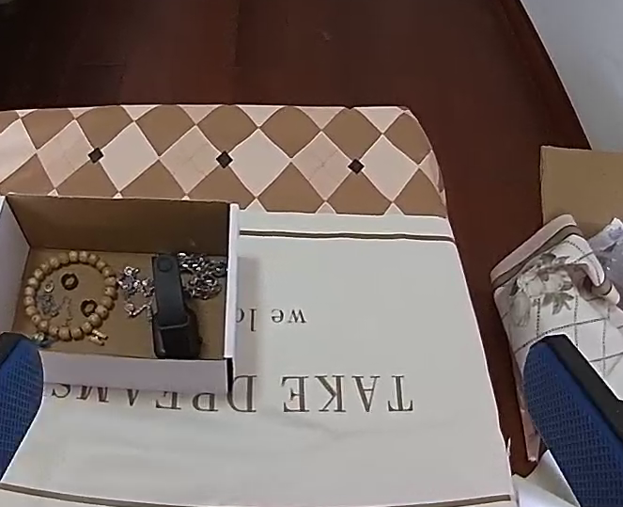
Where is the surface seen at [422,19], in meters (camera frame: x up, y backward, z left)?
(0.602, -1.406, -0.296)

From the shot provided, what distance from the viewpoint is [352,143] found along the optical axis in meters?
0.543

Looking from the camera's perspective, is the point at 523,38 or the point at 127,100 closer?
the point at 127,100

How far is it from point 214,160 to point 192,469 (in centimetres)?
27.3

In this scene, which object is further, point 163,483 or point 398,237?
point 398,237

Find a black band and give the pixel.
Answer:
(175, 318)

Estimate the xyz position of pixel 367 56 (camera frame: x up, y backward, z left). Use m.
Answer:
(0.454, -1.293, -0.135)

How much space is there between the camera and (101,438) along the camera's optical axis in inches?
14.85

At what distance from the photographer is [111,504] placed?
35.4 centimetres

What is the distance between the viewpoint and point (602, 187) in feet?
2.766

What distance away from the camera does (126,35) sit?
125.0cm

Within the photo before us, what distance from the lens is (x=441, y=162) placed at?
115.5 centimetres

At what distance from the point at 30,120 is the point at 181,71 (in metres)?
0.742

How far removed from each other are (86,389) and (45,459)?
62 millimetres

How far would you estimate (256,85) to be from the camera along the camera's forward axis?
1203 millimetres

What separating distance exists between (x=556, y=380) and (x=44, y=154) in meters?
0.505

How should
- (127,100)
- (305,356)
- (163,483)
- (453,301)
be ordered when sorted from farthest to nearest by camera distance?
(127,100)
(453,301)
(305,356)
(163,483)

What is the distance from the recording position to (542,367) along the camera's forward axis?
10.7cm

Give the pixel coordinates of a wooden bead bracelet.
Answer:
(72, 298)
